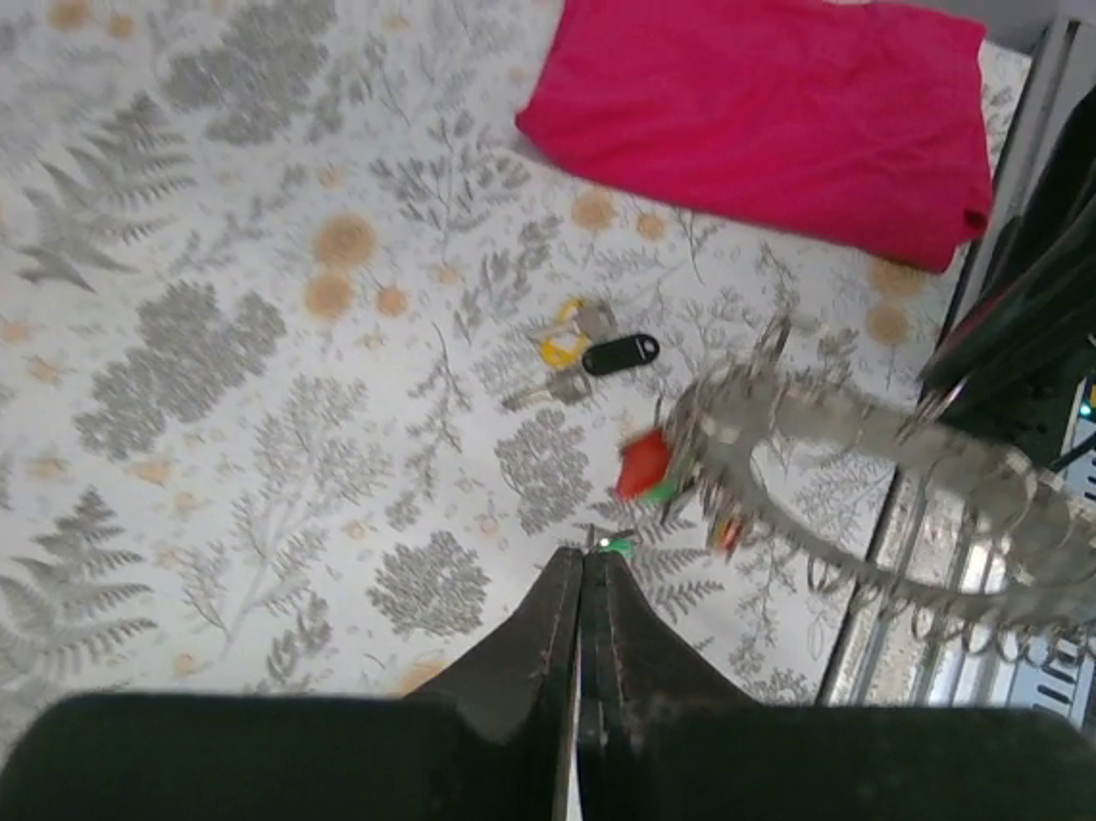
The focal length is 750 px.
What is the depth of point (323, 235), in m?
0.472
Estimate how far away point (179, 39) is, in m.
0.522
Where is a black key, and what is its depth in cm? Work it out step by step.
Pixel: (637, 350)
Opposite edges: (581, 364), (658, 346)
Apparent size = √((658 - 581)² + (364 - 346)²) = 79 px
True size ≈ 4.9 cm
Depth = focal length · true size / apparent size = 750 · 4.9 / 79 = 46.5 cm
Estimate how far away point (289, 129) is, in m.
0.499
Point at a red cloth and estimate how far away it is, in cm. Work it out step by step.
Pixel: (808, 116)
Opposite edges: (555, 43), (984, 154)
Apparent size = √((984 - 555)² + (154 - 43)²) = 443 px
True size ≈ 30.6 cm
Depth = focal length · true size / apparent size = 750 · 30.6 / 443 = 51.8 cm
